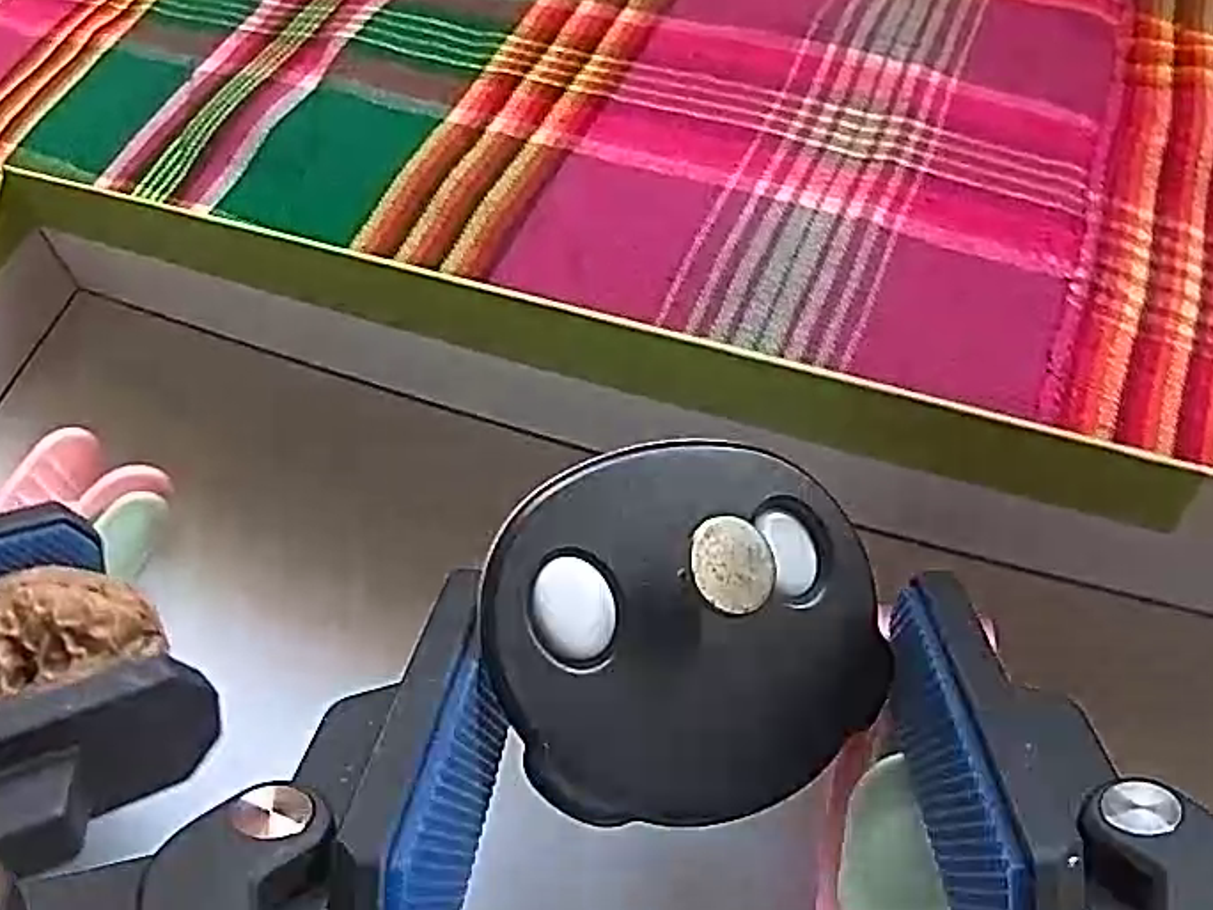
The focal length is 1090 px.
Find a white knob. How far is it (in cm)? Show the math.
Pixel: (575, 616)
Opposite edges: (572, 554), (572, 664)
Size in pixels = 664 - 554 = 110 px
Real size ≈ 1.1 cm
Distance from the camera = focal length × real size / size in pixels = 1090 × 1.1 / 110 = 10.9 cm
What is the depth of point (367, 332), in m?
0.165
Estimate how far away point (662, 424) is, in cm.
15.2
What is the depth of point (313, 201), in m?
0.209
